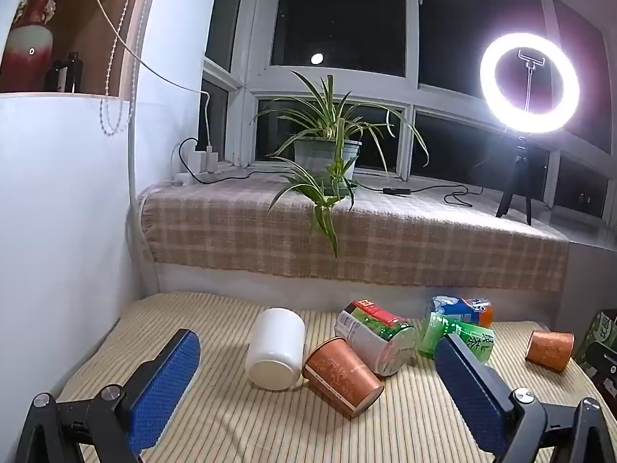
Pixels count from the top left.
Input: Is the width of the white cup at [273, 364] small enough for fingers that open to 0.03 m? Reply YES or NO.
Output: NO
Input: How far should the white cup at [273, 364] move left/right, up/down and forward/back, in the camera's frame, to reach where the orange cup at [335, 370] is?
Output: right 0.07 m; down 0.00 m; back 0.01 m
